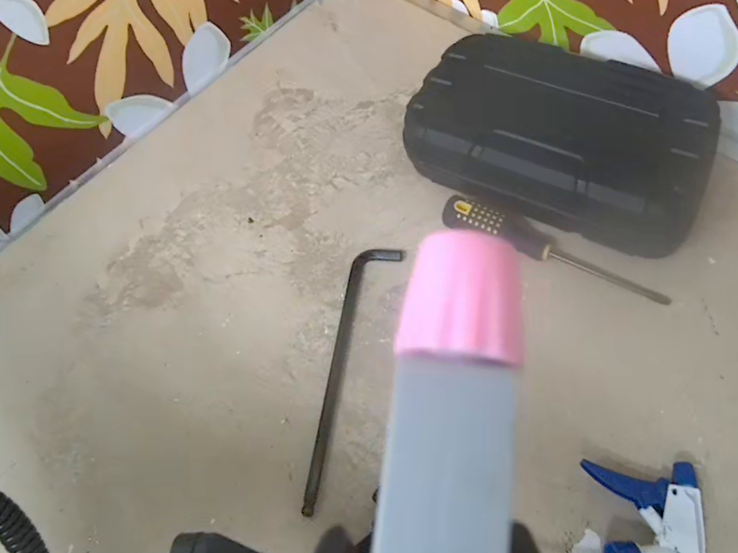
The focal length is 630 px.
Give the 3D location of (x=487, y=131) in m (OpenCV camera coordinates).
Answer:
(0.099, -0.112, 0.501)

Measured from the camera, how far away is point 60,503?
0.505m

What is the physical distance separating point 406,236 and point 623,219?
184 mm

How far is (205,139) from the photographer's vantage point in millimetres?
661

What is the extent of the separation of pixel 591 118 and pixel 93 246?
0.468 metres

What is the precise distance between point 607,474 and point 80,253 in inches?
19.47

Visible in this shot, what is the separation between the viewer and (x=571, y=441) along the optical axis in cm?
44.4

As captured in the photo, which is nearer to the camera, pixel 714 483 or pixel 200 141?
pixel 714 483

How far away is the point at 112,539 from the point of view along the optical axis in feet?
1.587

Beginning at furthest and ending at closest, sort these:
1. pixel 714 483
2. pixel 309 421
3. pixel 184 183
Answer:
pixel 184 183
pixel 309 421
pixel 714 483

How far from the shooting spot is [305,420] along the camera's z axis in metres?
0.494

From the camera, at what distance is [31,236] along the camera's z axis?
2.108ft

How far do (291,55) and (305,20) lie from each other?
5.8cm

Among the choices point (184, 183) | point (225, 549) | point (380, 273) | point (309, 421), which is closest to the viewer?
point (225, 549)

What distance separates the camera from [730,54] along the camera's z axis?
498 mm

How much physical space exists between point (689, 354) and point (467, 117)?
0.242 m

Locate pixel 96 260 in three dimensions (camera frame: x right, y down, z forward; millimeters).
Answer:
(-250, -18, 611)

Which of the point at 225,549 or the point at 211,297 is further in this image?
the point at 211,297

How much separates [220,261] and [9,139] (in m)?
0.262

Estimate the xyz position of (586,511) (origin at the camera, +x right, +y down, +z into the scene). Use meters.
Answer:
(0.145, 0.142, 0.423)

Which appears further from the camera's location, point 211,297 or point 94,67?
point 94,67

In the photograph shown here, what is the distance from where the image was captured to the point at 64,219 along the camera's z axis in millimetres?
647

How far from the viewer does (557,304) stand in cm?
49.4
